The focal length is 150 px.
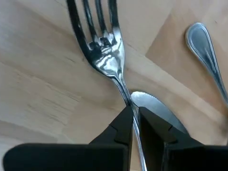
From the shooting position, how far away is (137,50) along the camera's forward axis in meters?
0.11

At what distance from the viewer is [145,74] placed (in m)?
0.12

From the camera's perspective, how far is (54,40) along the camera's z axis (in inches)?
3.50

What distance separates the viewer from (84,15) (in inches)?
3.51

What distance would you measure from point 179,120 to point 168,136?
0.315ft

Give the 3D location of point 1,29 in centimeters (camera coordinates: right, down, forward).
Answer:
(-5.7, -2.9, 7.8)

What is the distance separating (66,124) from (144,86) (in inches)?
2.58

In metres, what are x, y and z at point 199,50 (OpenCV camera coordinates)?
(0.072, -0.029, 0.128)

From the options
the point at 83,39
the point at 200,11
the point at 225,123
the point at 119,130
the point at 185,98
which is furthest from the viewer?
the point at 225,123

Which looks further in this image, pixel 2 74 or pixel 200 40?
pixel 200 40

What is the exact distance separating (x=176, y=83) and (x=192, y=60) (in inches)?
0.98

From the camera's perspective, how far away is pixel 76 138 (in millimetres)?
114

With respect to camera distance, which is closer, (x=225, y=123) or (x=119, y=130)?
(x=119, y=130)

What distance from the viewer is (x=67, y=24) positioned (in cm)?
8.9

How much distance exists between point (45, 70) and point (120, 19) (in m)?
0.06

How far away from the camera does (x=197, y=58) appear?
0.13 meters

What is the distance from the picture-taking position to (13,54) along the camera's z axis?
3.30 inches
